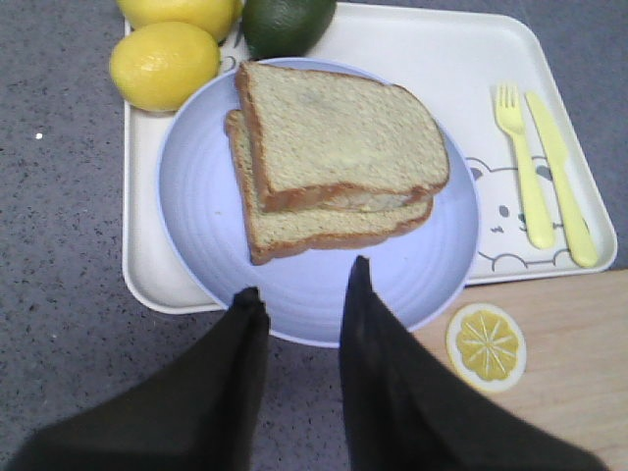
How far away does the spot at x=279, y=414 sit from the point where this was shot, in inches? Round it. 12 inches or so.
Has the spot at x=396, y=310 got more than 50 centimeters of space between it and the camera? nope
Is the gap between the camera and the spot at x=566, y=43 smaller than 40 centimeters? nope
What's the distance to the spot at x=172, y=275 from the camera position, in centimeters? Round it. 31 centimeters or so.
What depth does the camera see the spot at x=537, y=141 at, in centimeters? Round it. Somewhere near 43 centimeters.
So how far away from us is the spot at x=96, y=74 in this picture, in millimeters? It's roughly 360 millimeters from the lens.
